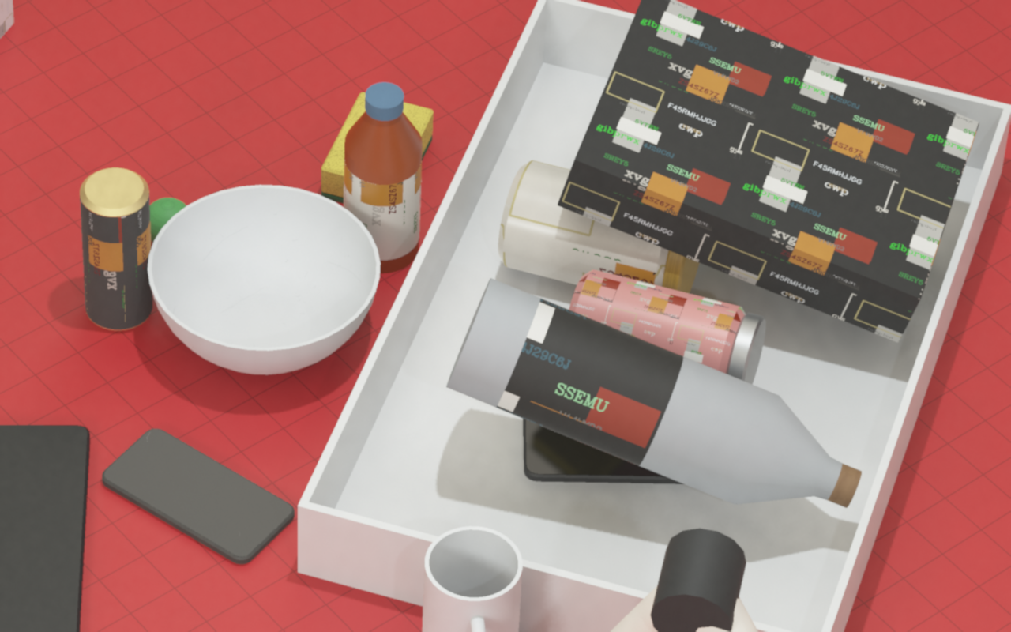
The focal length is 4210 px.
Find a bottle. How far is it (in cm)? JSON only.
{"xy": [641, 403], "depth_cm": 309.3}
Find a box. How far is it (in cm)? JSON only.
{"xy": [771, 166], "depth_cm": 326.1}
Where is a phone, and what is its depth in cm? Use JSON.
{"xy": [198, 496], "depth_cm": 317.4}
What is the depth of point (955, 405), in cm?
327.9
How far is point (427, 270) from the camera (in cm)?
328.8
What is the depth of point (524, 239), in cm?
330.1
